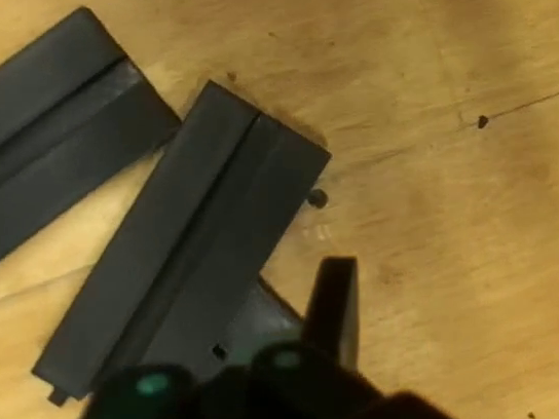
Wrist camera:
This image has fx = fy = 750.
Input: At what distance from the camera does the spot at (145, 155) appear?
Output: 355 millimetres
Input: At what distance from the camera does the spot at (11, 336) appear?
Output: 377 millimetres
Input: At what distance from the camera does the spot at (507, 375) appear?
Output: 388 millimetres
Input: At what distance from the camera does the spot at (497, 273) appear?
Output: 376 millimetres
